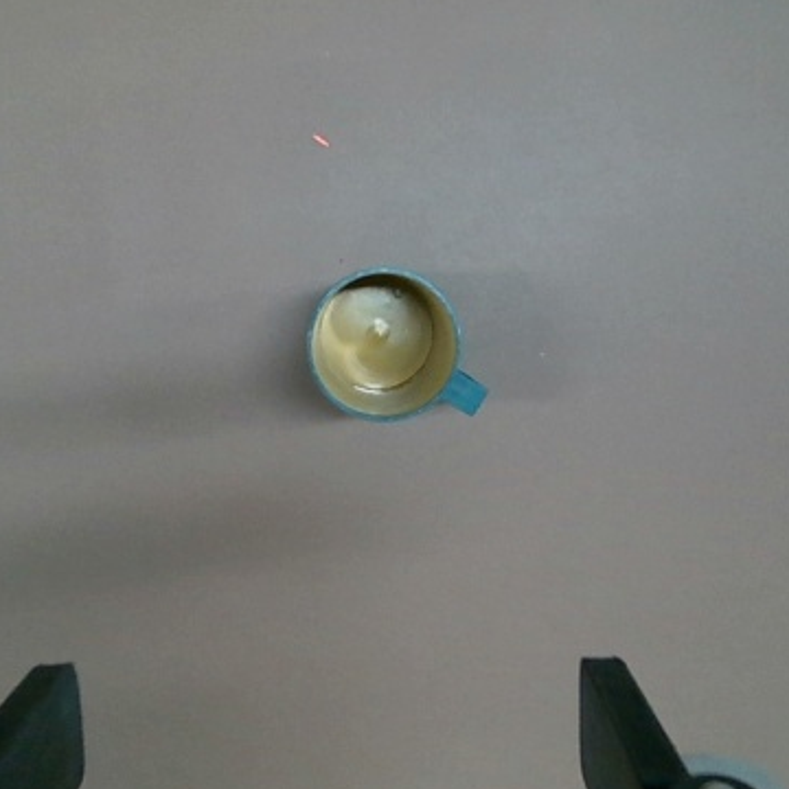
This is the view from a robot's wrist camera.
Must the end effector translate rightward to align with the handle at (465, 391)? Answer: Yes
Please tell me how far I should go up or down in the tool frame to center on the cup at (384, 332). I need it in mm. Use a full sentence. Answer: The TCP, moving up or down in the end effector's frame to center on the cup at (384, 332), needs to go 38 millimetres up.
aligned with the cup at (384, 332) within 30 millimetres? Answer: No
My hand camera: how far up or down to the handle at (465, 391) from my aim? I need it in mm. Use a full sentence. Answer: Measured in the wrist cam image, the handle at (465, 391)'s vertical distance from the end effector's aim line is 2 millimetres up.
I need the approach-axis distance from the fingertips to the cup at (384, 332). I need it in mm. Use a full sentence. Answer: Along the gripper's pointing direction, the cup at (384, 332) lies ahead of the fingertips by 387 millimetres.
